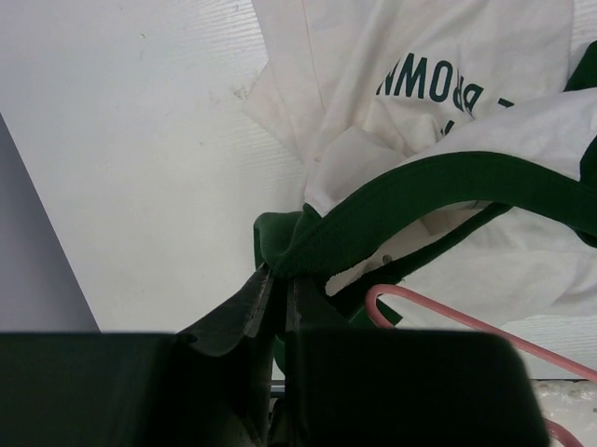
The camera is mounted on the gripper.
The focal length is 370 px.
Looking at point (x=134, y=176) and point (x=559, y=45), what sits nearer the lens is point (x=559, y=45).
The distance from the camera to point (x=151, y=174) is 37.3 centimeters.
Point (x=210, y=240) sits 38.8 centimeters from the camera.
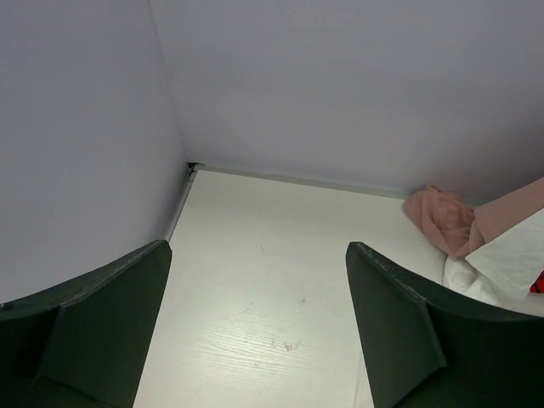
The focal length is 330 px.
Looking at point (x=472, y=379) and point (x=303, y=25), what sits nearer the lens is point (x=472, y=379).
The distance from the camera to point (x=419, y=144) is 68.0 centimeters.
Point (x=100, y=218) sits 49.3 centimeters from the camera.
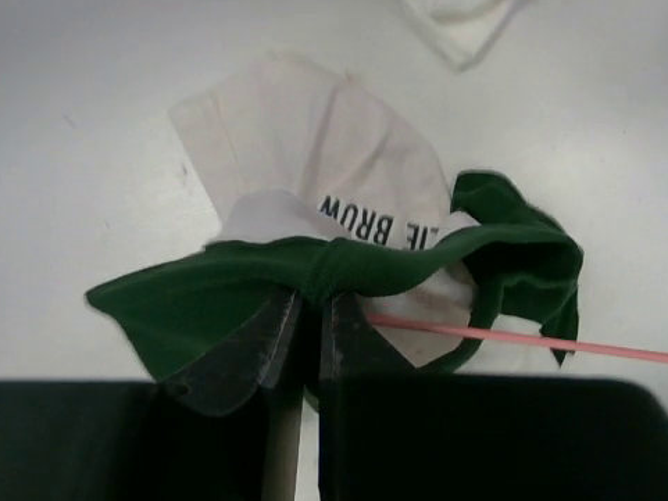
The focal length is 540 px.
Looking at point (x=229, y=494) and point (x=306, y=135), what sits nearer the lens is point (x=229, y=494).
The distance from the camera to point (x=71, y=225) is 55.0 centimeters.
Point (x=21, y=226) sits 55.2 centimeters from the camera.
